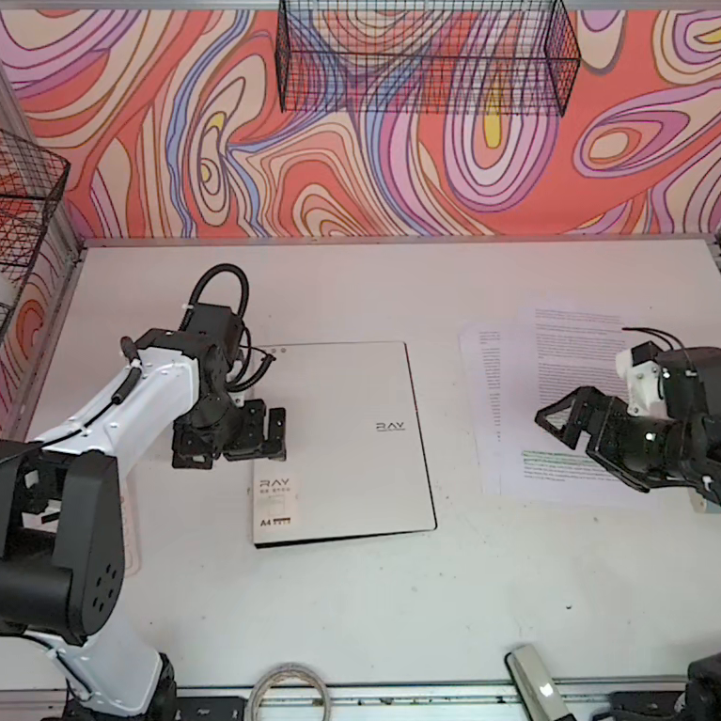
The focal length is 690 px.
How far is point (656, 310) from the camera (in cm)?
114.8
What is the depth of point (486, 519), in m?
0.906
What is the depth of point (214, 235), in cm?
126.6
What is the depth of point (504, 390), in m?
1.043
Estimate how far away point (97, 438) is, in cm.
51.0
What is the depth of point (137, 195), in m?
1.200
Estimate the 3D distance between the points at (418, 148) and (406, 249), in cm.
20.0
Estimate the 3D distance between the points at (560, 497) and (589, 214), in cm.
54.7
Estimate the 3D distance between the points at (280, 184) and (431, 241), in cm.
29.4
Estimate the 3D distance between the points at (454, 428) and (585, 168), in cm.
51.8
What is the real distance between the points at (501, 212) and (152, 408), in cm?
82.1
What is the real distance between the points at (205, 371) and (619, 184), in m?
0.841
